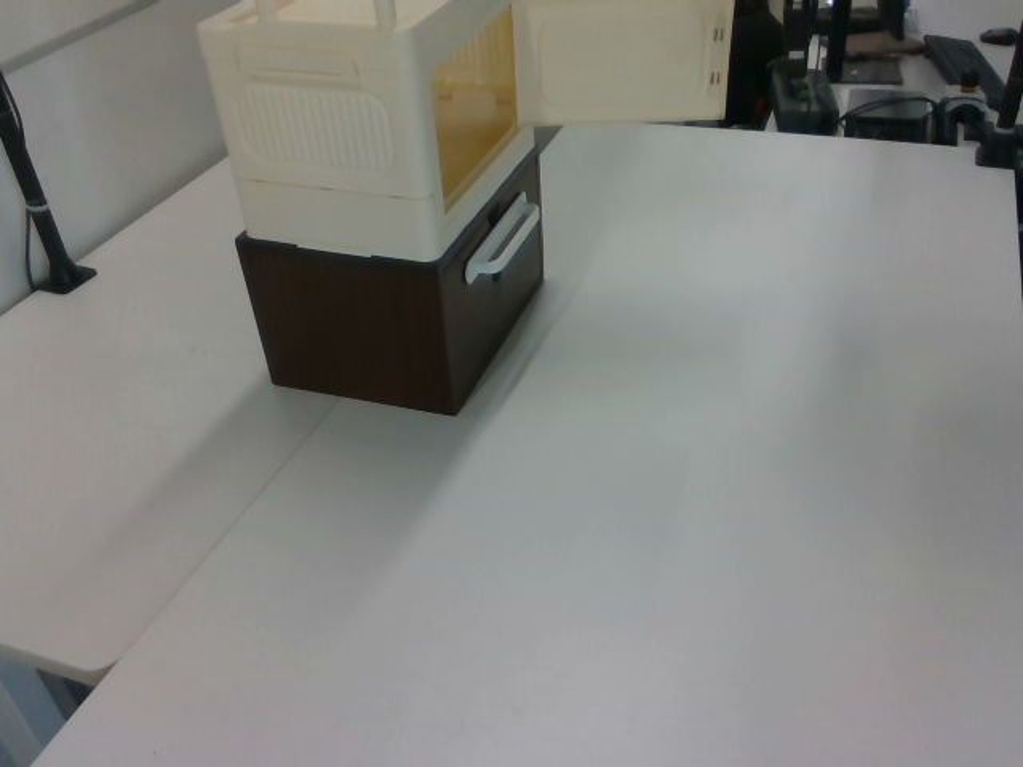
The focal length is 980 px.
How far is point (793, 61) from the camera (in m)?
1.10
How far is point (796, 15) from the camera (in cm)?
103.5
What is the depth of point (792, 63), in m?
1.10
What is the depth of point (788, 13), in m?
1.03
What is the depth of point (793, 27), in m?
1.05
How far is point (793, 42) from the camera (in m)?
1.07
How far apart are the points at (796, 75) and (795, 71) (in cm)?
1.1
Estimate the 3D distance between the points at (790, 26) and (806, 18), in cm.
2.0
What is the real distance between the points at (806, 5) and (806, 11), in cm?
0.6
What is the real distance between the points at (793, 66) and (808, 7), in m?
0.09
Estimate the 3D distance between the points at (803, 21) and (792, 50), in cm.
5.7
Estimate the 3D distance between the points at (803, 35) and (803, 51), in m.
0.03
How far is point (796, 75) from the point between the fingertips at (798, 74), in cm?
1.2
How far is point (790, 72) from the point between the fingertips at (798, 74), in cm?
1.5
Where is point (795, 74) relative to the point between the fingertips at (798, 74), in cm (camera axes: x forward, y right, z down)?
-1.5, -0.8, 0.5
